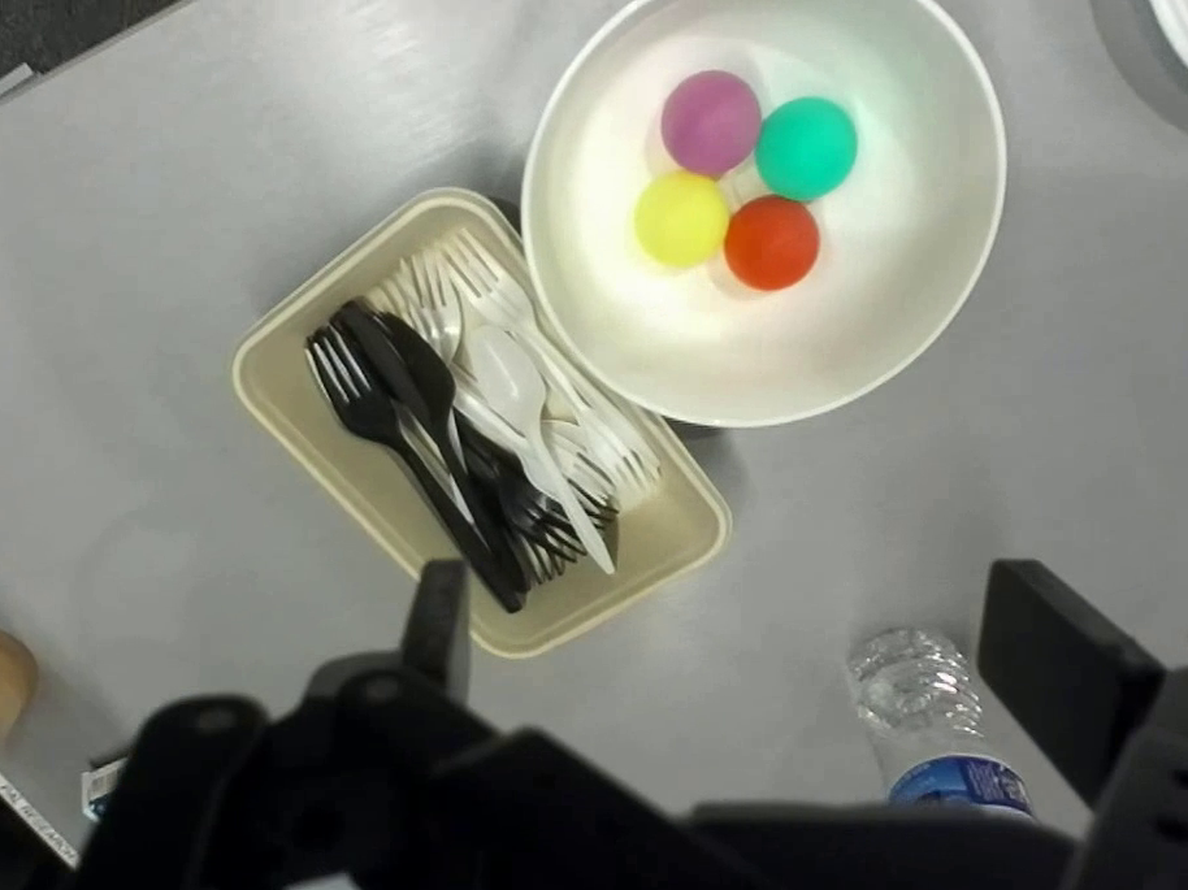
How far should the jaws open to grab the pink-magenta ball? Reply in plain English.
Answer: The physical width of the pink-magenta ball comes out to 3.9 centimetres.
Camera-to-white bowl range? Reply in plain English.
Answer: Looking through the camera, the white bowl is about 38.4 centimetres away.
